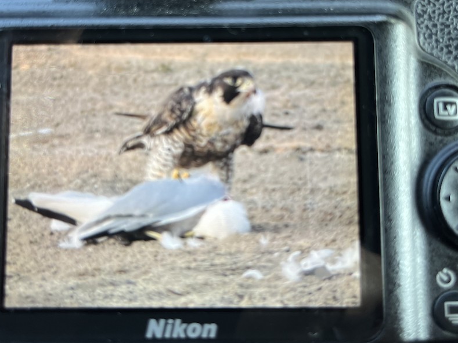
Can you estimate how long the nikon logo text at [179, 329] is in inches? The span of the nikon logo text at [179, 329] along its longest direction is 0.5 inches.
